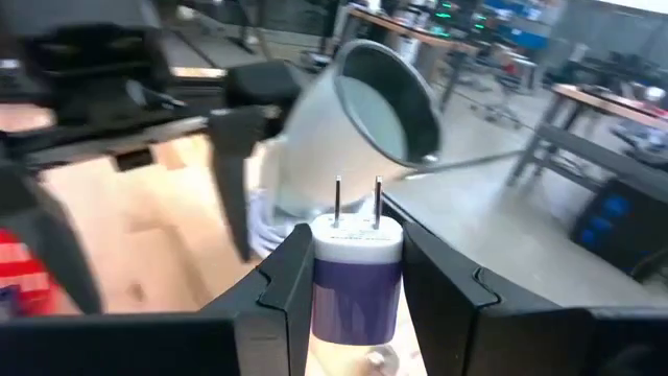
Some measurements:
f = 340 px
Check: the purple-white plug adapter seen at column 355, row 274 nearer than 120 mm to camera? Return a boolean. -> True
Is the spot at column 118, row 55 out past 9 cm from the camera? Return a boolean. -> True
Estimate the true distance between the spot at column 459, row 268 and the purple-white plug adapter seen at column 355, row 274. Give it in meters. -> 0.032
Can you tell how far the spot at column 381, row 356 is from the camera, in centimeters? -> 24.9
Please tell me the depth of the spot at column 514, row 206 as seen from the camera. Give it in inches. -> 99.1
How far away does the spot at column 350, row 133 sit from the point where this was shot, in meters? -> 0.233
